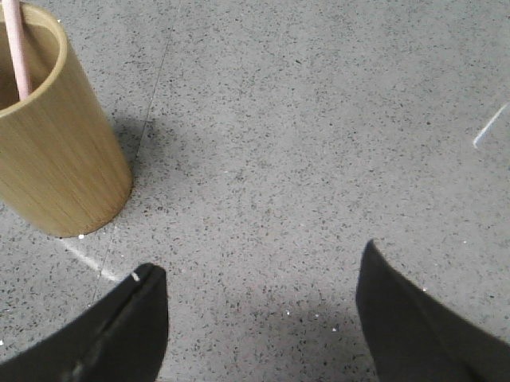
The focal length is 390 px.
**Question:** Tool tip moves 2.9 inches along its heading. Still short of the pink chopstick afterwards? Yes or no?
**Answer:** Yes

**Question:** Tell me the sideways offset of the bamboo holder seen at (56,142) relative to the end effector. Answer in a sentence.
**Answer:** With respect to the gripper tips, the lateral displacement of the bamboo holder is 4.0 inches to the left.

**Question:** How far do the fingertips need to slide left or right to match up with the pink chopstick? Answer in a sentence.
**Answer:** The arm's lateral step to align the jaws with the pink chopstick is 5.0 inches to the left.

**Question:** What is the remaining forward travel for the fingers to reach the bamboo holder? Answer in a sentence.
**Answer:** For the fingertips to be even with the bamboo holder, the arm must advance 3.7 inches.

